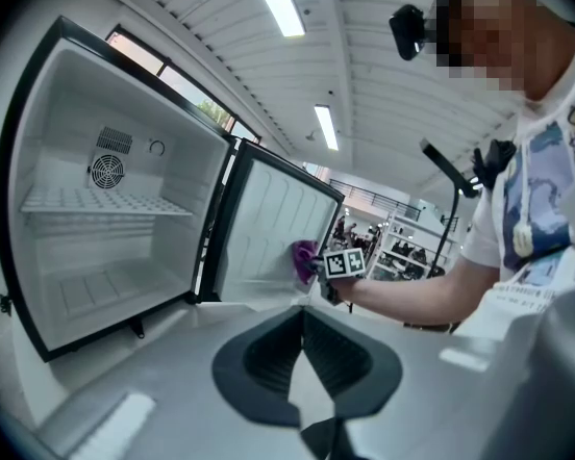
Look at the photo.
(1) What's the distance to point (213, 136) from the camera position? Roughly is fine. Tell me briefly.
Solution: Point (213, 136) sits about 295 mm away.
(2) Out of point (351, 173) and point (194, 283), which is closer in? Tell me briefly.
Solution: It looks like point (194, 283) is nearer.
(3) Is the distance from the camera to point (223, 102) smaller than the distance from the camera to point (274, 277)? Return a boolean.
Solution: false
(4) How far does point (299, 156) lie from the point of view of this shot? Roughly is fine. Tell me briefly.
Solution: It's about 4069 mm away.
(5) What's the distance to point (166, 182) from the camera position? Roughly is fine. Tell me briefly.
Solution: Maybe 387 mm.
